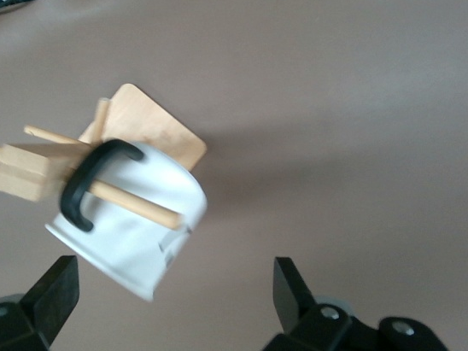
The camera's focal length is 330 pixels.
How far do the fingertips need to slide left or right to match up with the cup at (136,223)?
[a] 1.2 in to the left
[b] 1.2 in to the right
a

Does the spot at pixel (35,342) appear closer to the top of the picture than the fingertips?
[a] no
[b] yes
a

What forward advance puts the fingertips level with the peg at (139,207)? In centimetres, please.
2.5 cm

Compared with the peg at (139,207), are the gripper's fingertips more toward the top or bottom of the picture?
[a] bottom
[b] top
a

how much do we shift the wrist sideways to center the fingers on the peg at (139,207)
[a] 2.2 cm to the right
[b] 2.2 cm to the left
b

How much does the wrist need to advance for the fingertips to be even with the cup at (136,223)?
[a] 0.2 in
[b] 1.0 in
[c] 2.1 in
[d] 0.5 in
c

